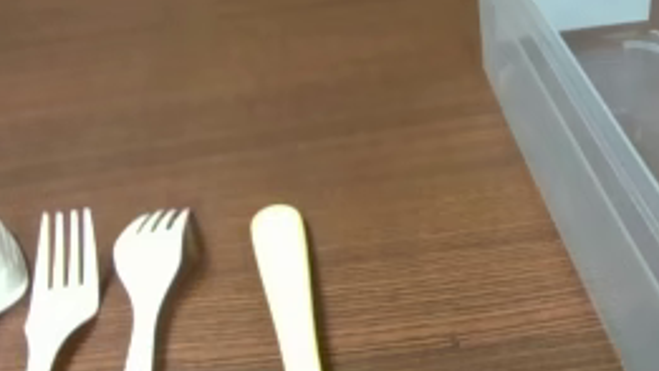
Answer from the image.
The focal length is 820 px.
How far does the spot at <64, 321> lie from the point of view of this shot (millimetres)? 340 mm
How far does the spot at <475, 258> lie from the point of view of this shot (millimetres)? 335 mm
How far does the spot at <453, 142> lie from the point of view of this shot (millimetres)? 396 mm
